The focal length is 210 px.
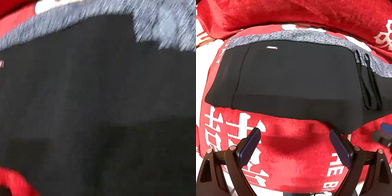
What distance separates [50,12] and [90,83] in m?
0.117

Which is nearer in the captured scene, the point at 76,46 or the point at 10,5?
the point at 76,46

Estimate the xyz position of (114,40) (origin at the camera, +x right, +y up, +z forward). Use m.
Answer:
(0.015, 0.058, 0.209)

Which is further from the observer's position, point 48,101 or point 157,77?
point 48,101

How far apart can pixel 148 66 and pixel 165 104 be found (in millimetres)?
38

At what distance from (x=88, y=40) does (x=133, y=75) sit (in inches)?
2.65

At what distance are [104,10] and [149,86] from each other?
4.00 inches

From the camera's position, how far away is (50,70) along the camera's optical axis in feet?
0.801

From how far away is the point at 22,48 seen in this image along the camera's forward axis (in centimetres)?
27.6

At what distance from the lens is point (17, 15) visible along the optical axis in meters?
0.365

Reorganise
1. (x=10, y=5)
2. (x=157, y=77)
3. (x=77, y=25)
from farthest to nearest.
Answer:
(x=10, y=5)
(x=77, y=25)
(x=157, y=77)

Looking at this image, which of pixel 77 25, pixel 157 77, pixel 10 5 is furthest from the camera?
pixel 10 5

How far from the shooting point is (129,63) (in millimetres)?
198

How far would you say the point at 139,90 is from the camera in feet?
0.613

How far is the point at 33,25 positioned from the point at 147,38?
0.152 m

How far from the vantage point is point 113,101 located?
0.196m

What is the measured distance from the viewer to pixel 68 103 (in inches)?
8.72

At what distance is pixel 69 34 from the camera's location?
0.240 metres

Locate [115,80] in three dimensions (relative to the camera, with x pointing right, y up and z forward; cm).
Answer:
(1.6, 1.6, 20.0)

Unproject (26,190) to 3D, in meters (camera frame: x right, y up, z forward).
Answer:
(-0.086, -0.103, 0.223)

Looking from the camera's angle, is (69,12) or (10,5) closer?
(69,12)

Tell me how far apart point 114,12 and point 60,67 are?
84 millimetres

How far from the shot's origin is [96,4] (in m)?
0.225
